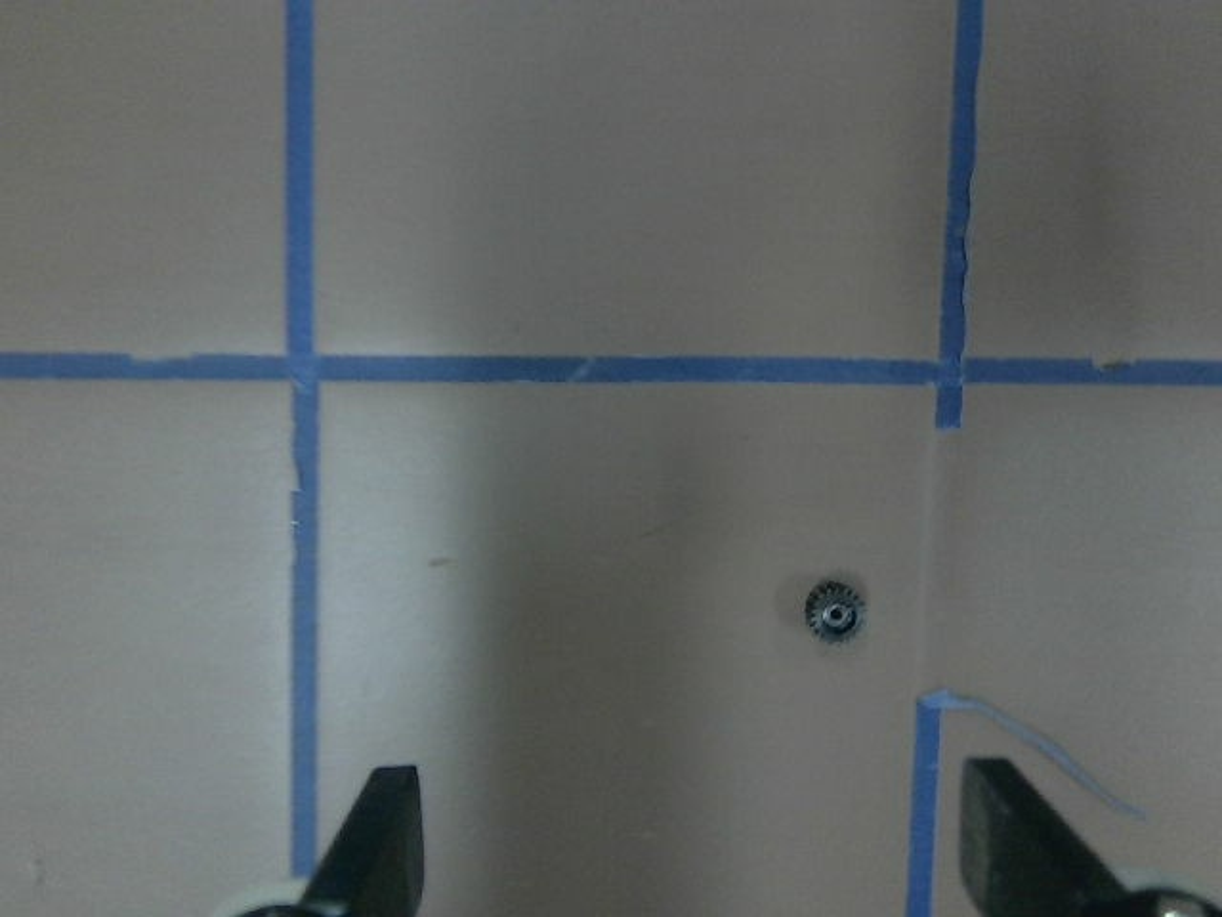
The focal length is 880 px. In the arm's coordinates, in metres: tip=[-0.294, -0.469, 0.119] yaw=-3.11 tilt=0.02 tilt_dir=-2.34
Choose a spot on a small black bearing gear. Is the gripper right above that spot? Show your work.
Small black bearing gear: pixel (833, 606)
Spot straight below the gripper: (639, 561)
Error right in the picture: about 0.078 m
Error up in the picture: about -0.019 m
Picture right, in the arm's axes = (cos(yaw), sin(yaw)) = (cos(-3.11), sin(-3.11)) = (-1.000, -0.032)
Picture up, in the arm's axes = (-sin(yaw), cos(yaw)) = (0.032, -1.000)
Move = error right * picture right + error up * picture up = 0.078 * (-1.000, -0.032) + (-0.019) * (0.032, -1.000) = (-0.079, 0.017) m
Goal = tip + move = (-0.294, -0.469) + (-0.079, 0.017) = (-0.373, -0.452) m
Distance to move = sqrt((-0.079)^2 + 0.017^2) = 0.081 m
Lined up (within 0.02 m)? 0.081 >= 0.02, so no
